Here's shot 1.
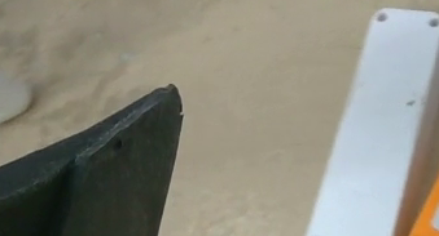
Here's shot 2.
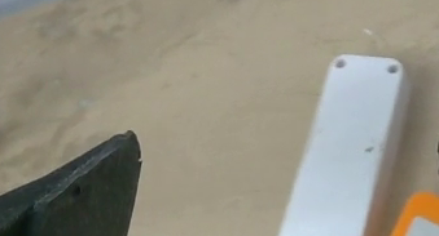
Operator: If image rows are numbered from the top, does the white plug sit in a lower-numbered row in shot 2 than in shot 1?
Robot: no
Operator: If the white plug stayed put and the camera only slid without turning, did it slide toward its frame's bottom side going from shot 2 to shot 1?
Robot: yes
